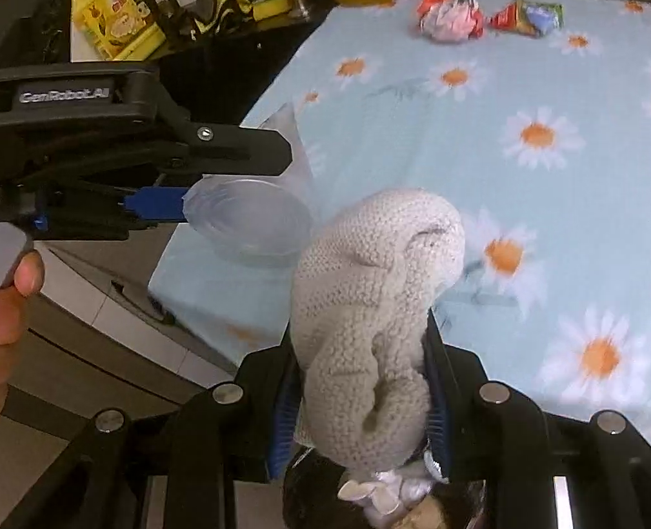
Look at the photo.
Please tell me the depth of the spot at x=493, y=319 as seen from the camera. 18.2 centimetres
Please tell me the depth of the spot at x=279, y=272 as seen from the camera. 24.4 centimetres
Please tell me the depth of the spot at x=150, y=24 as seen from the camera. 60.6 centimetres
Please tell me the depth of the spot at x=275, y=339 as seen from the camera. 22.7 centimetres
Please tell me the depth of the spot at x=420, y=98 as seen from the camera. 28.6 centimetres
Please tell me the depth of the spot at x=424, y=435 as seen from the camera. 9.0 centimetres
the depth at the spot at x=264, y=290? 24.1 centimetres
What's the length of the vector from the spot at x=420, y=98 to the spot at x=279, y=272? 17.5 centimetres
